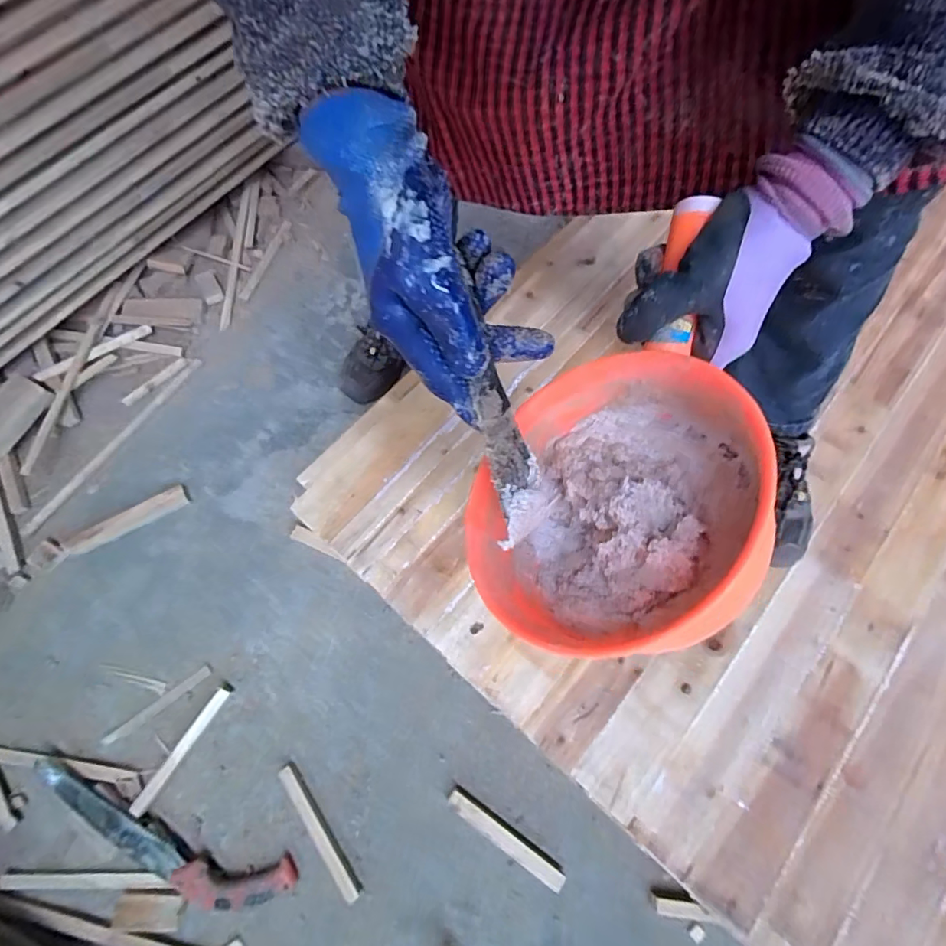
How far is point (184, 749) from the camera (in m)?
0.688
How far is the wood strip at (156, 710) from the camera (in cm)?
72.4
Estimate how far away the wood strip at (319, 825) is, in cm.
67.8
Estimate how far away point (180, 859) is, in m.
0.643
